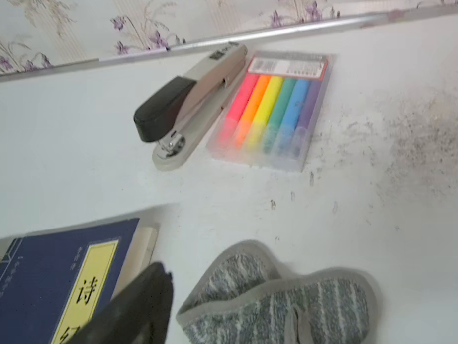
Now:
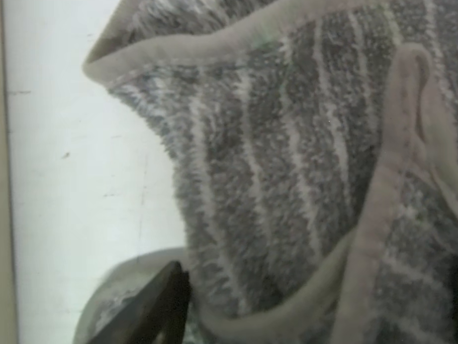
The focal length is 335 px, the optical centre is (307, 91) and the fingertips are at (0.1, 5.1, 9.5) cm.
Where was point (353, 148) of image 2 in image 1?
out of view
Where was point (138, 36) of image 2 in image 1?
[199, 302]
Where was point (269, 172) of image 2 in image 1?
out of view
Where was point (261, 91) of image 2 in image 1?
[246, 325]
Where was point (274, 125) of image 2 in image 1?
[249, 343]
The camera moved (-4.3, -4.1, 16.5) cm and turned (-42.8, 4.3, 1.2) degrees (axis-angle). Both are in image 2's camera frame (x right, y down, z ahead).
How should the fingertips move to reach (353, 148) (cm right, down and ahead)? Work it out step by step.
Same point in image 1: out of view, so can't triangulate
Estimated depth ~ 8.9 cm
Right of the camera = (x - centre x) * depth / focal length = (353 - 307) * 8.9 / 335 = 1.2 cm
Down from the camera = (y - centre y) * depth / focal length = (148 - 91) * 8.9 / 335 = 1.5 cm
From the fingertips = (right, down, depth) - fingertips = (1.2, 1.5, 8.9) - (0.1, 5.1, 9.5) = (1.1, -3.6, -0.6) cm
Is that point where the fingertips would close? no
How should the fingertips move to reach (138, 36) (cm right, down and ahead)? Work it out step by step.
Same point in image 1: (199, 302)
Lens distortion: small, but non-square pixels can throw off triangulation
Estimated depth ~ 9.4 cm
Right of the camera = (x - centre x) * depth / focal length = (138 - 307) * 9.4 / 335 = -4.7 cm
Down from the camera = (y - centre y) * depth / focal length = (36 - 91) * 9.4 / 335 = -1.5 cm
From the fingertips = (right, down, depth) - fingertips = (-4.7, -1.5, 9.4) - (0.1, 5.1, 9.5) = (-4.8, -6.6, -0.1) cm
Is that point where the fingertips would close? no
